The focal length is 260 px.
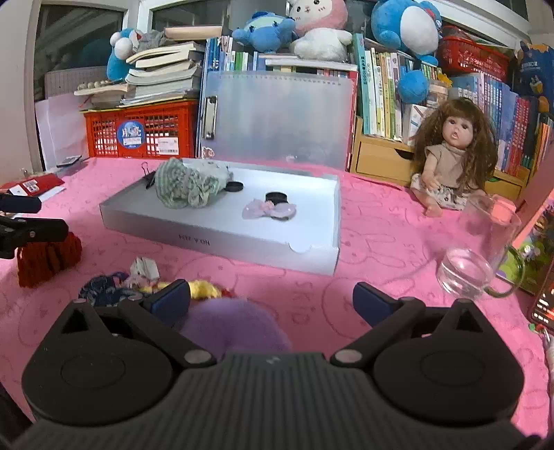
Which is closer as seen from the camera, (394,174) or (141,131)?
(394,174)

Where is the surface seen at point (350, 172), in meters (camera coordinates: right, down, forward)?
(0.167, -0.107, 0.542)

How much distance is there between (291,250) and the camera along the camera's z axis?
0.791 feet

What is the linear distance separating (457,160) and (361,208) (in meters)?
0.238

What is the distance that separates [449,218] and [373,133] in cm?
27.1

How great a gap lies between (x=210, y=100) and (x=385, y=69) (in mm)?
405

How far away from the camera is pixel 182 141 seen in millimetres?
557

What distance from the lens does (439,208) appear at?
0.389 m

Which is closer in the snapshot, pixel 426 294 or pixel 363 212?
pixel 426 294

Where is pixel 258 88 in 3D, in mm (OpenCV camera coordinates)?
(-34, -281, 495)

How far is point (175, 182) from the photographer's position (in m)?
0.335

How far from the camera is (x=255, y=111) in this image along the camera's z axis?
514 mm

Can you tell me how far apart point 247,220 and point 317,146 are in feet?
0.899

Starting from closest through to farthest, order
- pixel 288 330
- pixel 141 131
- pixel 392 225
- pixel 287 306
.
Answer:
1. pixel 288 330
2. pixel 287 306
3. pixel 392 225
4. pixel 141 131

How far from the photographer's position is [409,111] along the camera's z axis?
0.478 meters

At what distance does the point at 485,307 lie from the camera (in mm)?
199

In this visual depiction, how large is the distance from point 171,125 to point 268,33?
31.7 centimetres

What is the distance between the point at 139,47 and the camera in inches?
19.31

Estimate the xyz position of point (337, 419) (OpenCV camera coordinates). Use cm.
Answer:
(1.2, 3.7, 3.6)

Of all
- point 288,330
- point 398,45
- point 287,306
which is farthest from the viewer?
point 398,45

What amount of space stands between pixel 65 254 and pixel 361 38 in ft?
2.133

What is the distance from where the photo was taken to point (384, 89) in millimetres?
503
